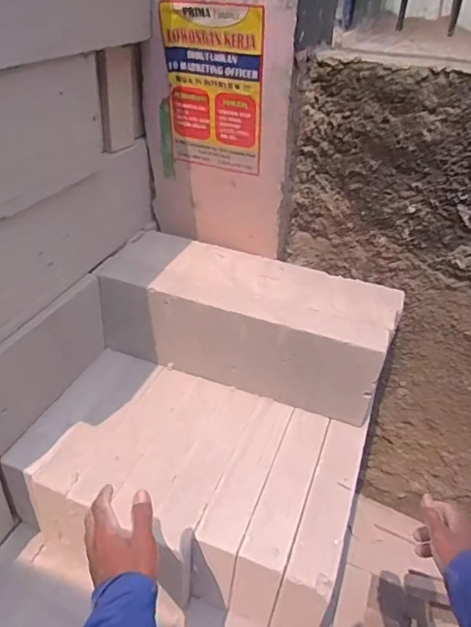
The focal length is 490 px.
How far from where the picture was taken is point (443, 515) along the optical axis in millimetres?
652

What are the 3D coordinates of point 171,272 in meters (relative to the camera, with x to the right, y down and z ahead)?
(-0.131, -0.085, 1.006)

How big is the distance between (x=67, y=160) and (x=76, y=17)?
21.0cm

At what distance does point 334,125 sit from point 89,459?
757 mm

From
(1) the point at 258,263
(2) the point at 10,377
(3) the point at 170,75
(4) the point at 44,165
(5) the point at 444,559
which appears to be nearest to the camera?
(5) the point at 444,559

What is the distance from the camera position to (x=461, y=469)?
1.250 meters

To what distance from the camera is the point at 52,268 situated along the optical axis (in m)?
0.879

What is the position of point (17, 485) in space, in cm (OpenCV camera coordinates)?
(-40.8, 32.1, 91.1)

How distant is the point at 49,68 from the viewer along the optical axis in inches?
28.06

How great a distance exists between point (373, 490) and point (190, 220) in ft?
3.169

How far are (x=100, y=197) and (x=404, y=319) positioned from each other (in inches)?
27.18

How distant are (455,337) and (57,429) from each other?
0.833m

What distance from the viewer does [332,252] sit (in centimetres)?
106.0

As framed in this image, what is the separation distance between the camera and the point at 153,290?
95.7 centimetres

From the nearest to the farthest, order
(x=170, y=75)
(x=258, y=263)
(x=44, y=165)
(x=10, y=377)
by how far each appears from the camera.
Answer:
(x=44, y=165)
(x=10, y=377)
(x=170, y=75)
(x=258, y=263)

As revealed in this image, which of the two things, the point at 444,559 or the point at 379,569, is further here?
the point at 379,569

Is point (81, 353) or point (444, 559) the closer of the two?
point (444, 559)

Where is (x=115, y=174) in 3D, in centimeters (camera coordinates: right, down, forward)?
(-24.2, -28.0, 98.0)

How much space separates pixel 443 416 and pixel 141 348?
73.8cm

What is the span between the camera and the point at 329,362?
2.932ft

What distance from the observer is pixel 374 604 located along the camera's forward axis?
1376 mm

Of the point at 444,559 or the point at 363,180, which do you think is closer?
the point at 444,559

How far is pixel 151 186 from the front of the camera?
1123mm
